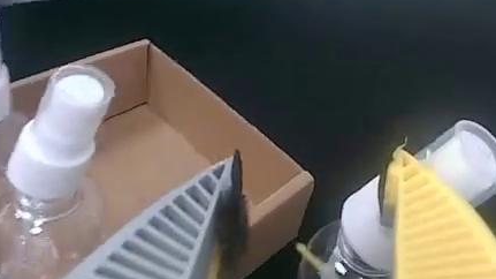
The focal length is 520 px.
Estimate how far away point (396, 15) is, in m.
0.525
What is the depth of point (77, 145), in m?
0.165
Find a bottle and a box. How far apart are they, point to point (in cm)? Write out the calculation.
Bottle: at (47, 217), depth ≈ 18.1 cm
Box: at (167, 127), depth ≈ 35.3 cm
Difference in the image plane ≈ 1.3 cm
Depth difference = 35.3 − 18.1 = 17.2 cm
Distance = √(difference in the image plane² + depth difference²) = √(1.3² + 17.2²) = 17.2 cm
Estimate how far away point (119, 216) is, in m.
0.294
